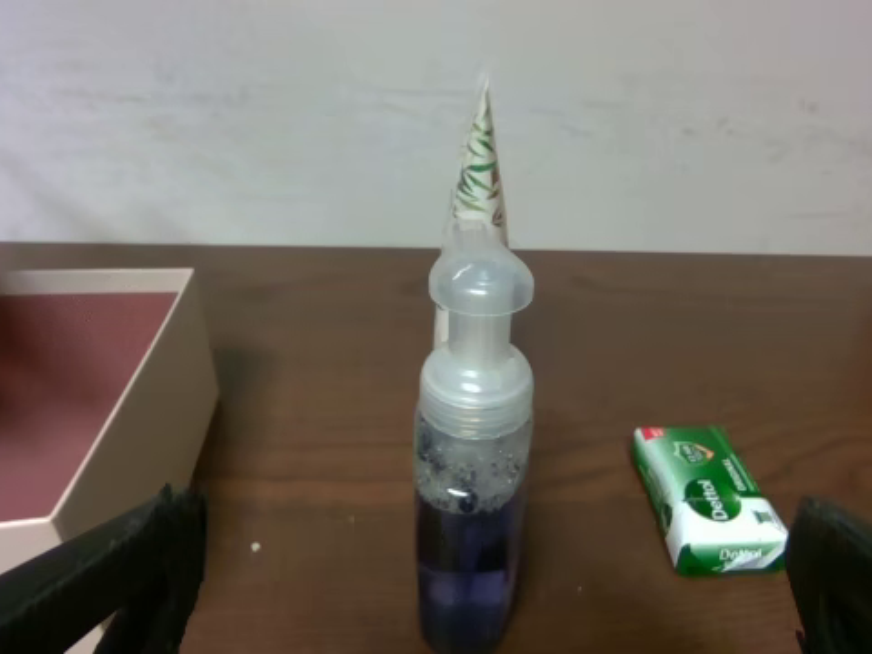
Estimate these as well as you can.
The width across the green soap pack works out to 5.4 centimetres.
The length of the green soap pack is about 8.4 centimetres.
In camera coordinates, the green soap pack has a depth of 28.1 centimetres.
